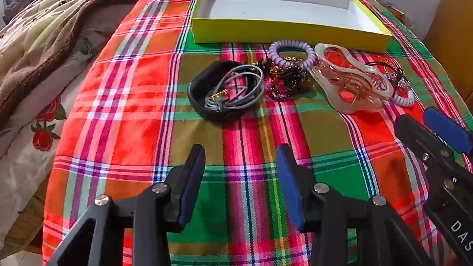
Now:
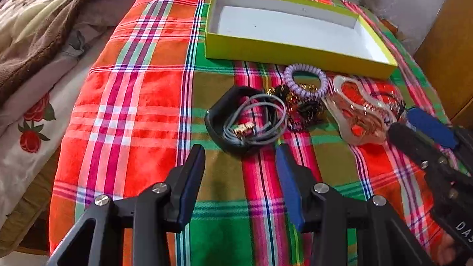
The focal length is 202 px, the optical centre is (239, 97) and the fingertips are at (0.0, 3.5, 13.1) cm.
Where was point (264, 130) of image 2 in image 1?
[241, 95]
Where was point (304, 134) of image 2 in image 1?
[288, 103]
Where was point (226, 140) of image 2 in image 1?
[206, 108]
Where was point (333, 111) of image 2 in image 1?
[320, 81]
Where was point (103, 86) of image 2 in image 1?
[102, 74]
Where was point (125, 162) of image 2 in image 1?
[116, 134]
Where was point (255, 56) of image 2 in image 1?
[241, 37]
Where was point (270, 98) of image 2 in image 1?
[250, 68]
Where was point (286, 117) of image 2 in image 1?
[266, 84]
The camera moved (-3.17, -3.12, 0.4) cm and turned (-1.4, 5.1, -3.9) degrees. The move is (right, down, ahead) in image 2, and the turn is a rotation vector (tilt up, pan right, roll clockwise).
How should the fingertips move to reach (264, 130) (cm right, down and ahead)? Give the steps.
Match in image 1: (241, 95)
Lens distortion: small
Without the rotation = (241, 95) rotated by (1.4, -5.1, 3.9) degrees = (223, 90)
Parallax in x = 223 − 264 = -41 px
Pixels from centre = 223 − 239 = -16 px
Depth = (focal length × move right − pixels from centre × move ahead) / parallax = (202 × (-3.17) − (-16) × 0.4) / (-41) = (-640.34 − (-6.4)) / (-41) = -633.94 / (-41) = 15.5 cm
Right of the camera = (x − centre x) × depth / focal length = (264 − 239) × 15.5 / 202 = 1.9 cm
Down from the camera = (y − centre y) × depth / focal length = (130 − 97) × 15.5 / 202 = 2.5 cm
Offset = (right, down, depth) − fingertips = (1.9, 2.5, 15.5) − (0.0, 3.5, 13.1) = (1.9, -1.0, 2.4) cm
Between the fingers? no
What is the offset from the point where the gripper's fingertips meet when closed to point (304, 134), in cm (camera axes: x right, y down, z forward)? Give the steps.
Match in image 1: (288, 103)
Lens distortion: small
Without the rotation = (288, 103) rotated by (1.4, -5.1, 3.9) degrees = (269, 101)
Parallax in x = 269 − 304 = -35 px
Pixels from centre = 269 − 239 = 30 px
Depth = (focal length × move right − pixels from centre × move ahead) / parallax = (202 × (-3.17) − 30 × 0.4) / (-35) = (-640.34 − 12) / (-35) = -652.34 / (-35) = 18.6 cm
Right of the camera ≈ 6.2 cm
Down from the camera ≈ 3.6 cm
Offset = (right, down, depth) − fingertips = (6.2, 3.6, 18.6) − (0.0, 3.5, 13.1) = (6.2, 0.1, 5.5) cm
Between the fingers? no
